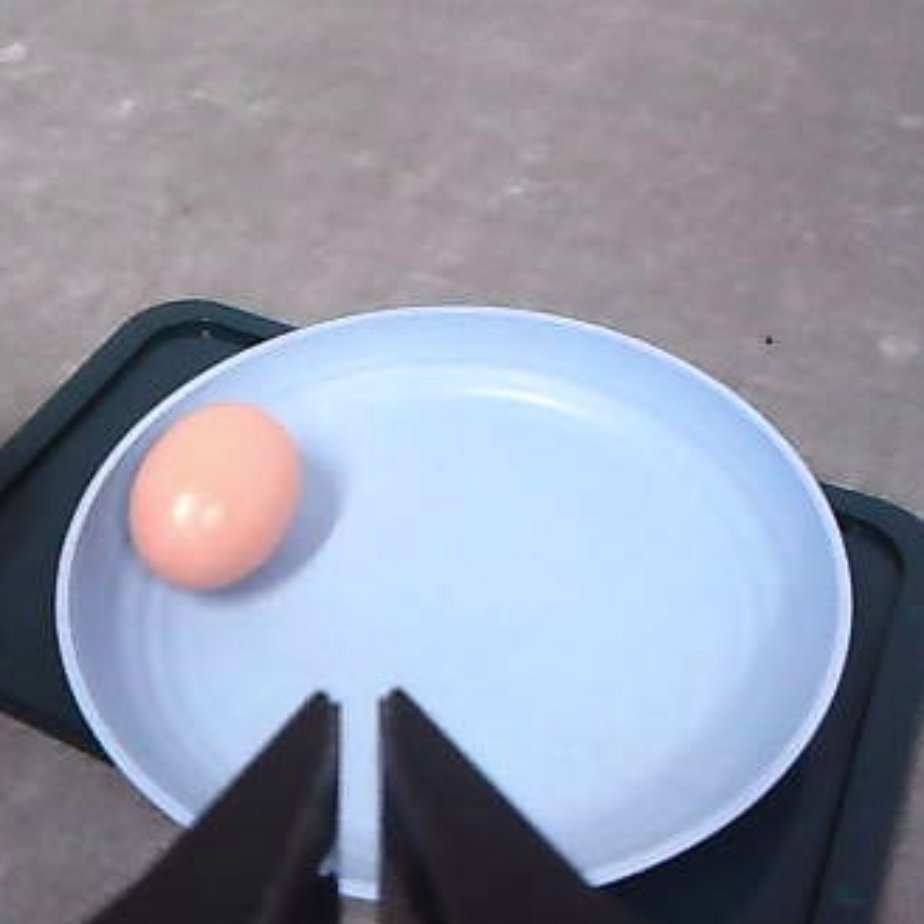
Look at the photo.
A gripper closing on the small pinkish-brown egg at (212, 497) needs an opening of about 4.2 centimeters.
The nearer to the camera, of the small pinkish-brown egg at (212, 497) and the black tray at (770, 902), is the black tray.
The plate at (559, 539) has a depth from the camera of 35.7 centimeters.
